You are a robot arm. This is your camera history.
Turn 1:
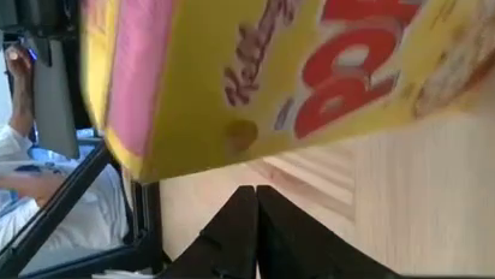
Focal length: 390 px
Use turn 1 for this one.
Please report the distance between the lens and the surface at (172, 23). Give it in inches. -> About 2.4 in from the camera.
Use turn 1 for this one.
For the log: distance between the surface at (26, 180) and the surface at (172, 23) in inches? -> Close to 46.4 in.
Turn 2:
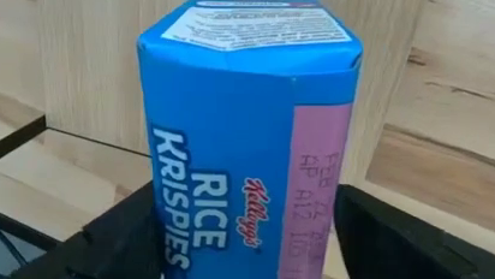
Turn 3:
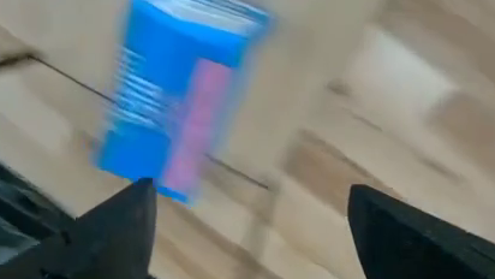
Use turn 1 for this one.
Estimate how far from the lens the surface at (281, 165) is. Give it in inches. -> Its depth is about 12.4 in.
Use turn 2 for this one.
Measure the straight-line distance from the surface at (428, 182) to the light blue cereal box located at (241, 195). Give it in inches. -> They're about 8.1 in apart.
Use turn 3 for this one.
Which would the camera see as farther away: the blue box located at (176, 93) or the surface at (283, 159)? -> The surface at (283, 159), by depth.
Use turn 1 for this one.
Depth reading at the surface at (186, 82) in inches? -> 2.7 in.
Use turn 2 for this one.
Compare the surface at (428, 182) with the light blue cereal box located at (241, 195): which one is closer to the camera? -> The light blue cereal box located at (241, 195), I think.
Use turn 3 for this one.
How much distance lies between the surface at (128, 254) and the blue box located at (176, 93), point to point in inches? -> 2.9 in
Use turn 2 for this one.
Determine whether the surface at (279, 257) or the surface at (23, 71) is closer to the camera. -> Should be the surface at (279, 257).
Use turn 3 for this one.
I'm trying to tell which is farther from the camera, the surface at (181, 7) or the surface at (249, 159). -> The surface at (249, 159) is deeper.
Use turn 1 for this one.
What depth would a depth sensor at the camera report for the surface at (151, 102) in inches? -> It's about 2.7 in away.
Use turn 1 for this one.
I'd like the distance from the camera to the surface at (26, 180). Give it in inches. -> It's 41.5 in away.
